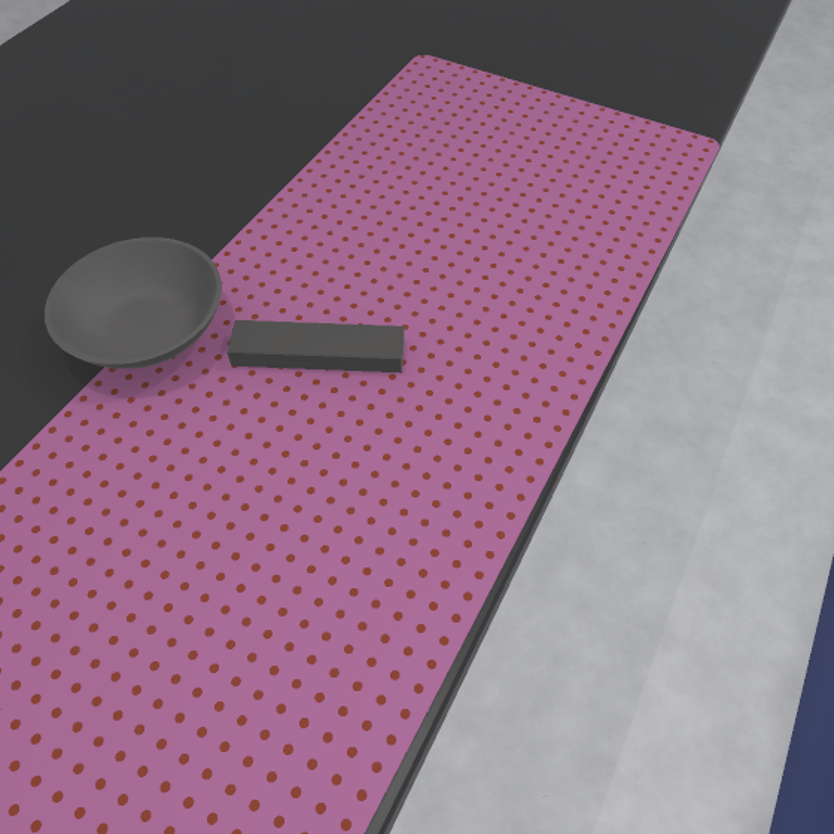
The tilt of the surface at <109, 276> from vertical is 37°.
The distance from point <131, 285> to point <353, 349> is 15 cm.
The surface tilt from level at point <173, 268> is 52°.
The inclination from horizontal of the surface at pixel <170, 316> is 0°.
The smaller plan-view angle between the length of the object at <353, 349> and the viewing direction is 86°.
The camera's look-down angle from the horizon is 55°.
